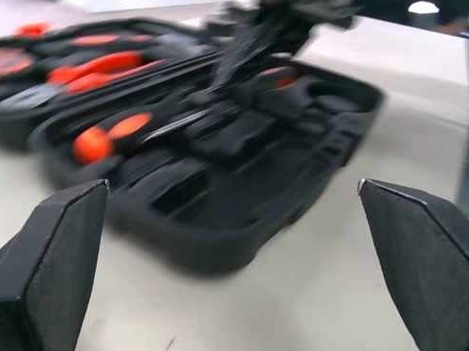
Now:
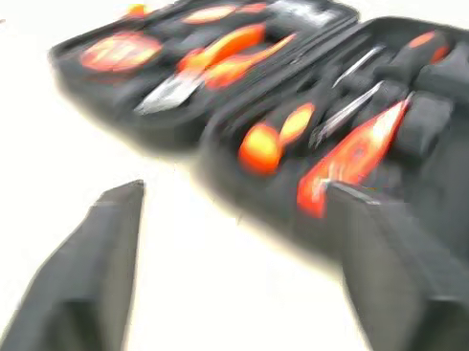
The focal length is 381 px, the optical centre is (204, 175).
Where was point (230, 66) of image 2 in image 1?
[93, 81]
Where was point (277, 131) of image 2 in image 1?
[108, 130]
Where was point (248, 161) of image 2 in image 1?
[77, 155]
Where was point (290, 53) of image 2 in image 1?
[149, 73]
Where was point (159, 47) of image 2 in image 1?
[34, 62]
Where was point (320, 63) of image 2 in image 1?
[177, 84]
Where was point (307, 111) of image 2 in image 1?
[144, 118]
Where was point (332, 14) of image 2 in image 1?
[207, 48]
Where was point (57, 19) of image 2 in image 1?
out of view
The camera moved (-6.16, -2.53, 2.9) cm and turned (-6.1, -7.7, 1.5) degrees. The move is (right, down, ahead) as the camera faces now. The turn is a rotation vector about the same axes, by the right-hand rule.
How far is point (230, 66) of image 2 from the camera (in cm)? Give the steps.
In image 1: (93, 81)
Lens distortion: small
Without the rotation = (93, 81) rotated by (6.1, 7.7, -1.5) degrees = (141, 43)
Parallax in x = 141 - 230 = -89 px
Pixels from centre = 141 - 204 = -63 px
Depth = (focal length * move right - pixels from centre * move ahead) / parallax = (381 * (-6.16) - (-63) * 2.9) / (-89) = (-2346.96 - (-182.7)) / (-89) = -2164.26 / (-89) = 24.3 cm
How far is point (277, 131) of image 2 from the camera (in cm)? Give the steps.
In image 1: (108, 130)
Lens distortion: small
Without the rotation = (108, 130) rotated by (6.1, 7.7, -1.5) degrees = (158, 92)
Parallax in x = 158 - 277 = -119 px
Pixels from centre = 158 - 204 = -46 px
Depth = (focal length * move right - pixels from centre * move ahead) / parallax = (381 * (-6.16) - (-46) * 2.9) / (-119) = (-2346.96 - (-133.4)) / (-119) = -2213.56 / (-119) = 18.6 cm
